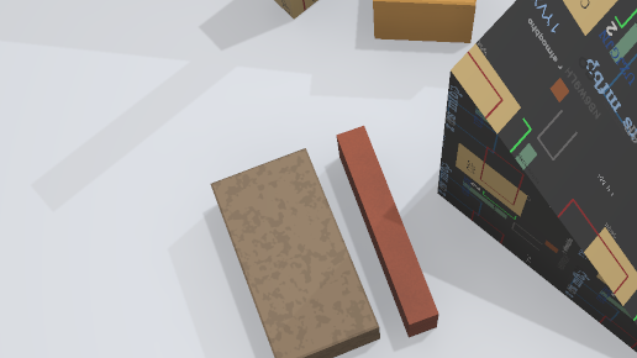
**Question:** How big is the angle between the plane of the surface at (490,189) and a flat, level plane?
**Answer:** Around 90 degrees.

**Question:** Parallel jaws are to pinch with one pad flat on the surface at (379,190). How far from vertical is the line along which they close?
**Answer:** Around 0 degrees.

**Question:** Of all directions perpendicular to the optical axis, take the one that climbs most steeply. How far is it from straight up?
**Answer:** Around 68 degrees.

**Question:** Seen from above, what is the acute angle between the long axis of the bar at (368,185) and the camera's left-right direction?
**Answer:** Around 71 degrees.

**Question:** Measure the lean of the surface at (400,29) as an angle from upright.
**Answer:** Around 0 degrees.

